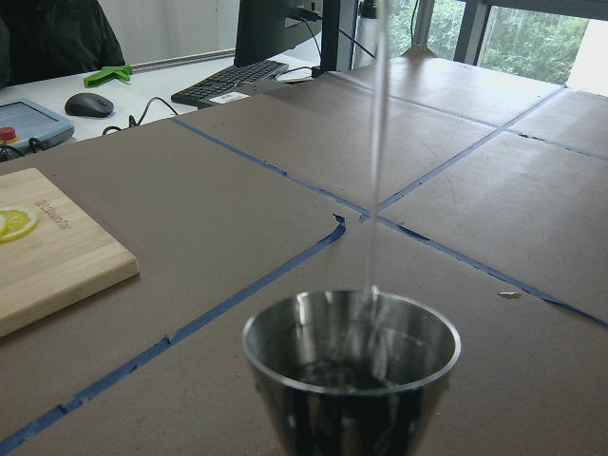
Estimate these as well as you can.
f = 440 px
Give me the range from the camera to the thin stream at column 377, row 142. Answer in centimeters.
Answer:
65.1 cm from the camera.
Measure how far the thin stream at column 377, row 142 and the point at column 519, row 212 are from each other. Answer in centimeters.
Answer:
About 22.1 cm, straight-line.
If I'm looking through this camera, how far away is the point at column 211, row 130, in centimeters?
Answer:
Around 68.5 cm.
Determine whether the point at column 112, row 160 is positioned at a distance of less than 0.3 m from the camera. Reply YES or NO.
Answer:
NO
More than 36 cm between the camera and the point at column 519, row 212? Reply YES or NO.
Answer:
YES
